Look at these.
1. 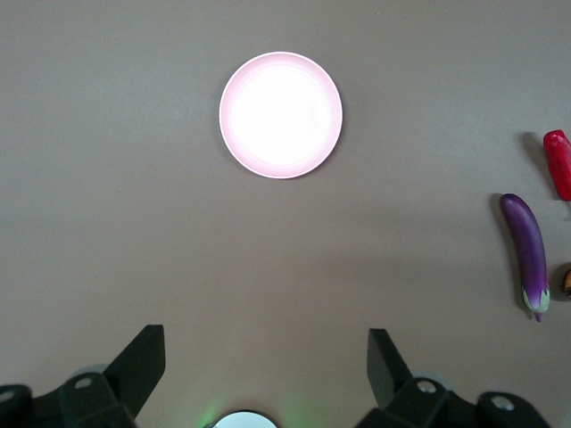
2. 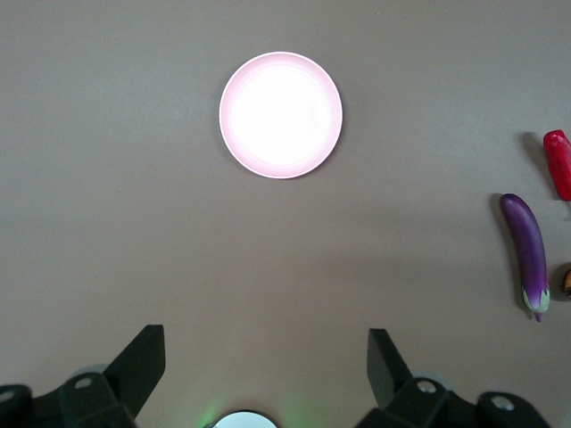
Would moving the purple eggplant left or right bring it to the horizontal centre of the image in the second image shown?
left

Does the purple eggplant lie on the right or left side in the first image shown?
right

